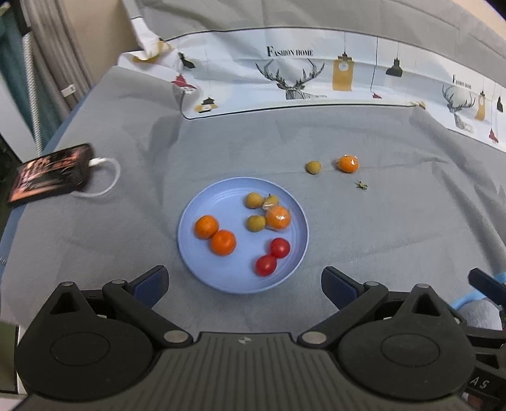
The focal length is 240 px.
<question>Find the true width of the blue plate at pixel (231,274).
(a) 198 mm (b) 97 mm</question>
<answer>(a)</answer>
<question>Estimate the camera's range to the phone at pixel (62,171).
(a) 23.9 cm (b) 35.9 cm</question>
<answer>(a)</answer>
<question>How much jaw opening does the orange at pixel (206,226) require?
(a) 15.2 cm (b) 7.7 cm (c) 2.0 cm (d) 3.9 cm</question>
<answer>(d)</answer>
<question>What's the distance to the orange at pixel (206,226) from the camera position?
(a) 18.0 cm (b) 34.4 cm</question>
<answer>(b)</answer>
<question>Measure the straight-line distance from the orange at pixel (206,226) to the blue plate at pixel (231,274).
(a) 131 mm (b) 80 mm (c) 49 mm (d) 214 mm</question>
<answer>(b)</answer>
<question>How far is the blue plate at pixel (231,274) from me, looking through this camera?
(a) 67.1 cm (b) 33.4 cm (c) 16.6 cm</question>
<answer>(b)</answer>
